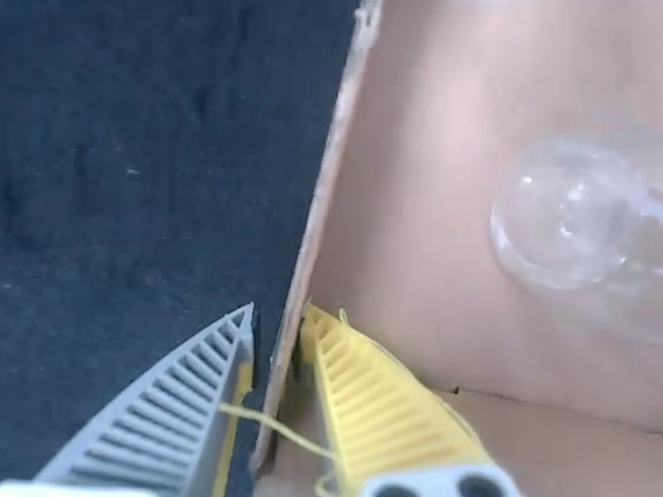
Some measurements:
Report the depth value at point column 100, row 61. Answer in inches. 5.1
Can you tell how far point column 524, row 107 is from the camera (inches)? 5.3
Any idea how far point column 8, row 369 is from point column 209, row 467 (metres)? 0.090
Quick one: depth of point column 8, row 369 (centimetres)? 14.7
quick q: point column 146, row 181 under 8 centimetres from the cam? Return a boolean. False
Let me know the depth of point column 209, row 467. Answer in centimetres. 9.0
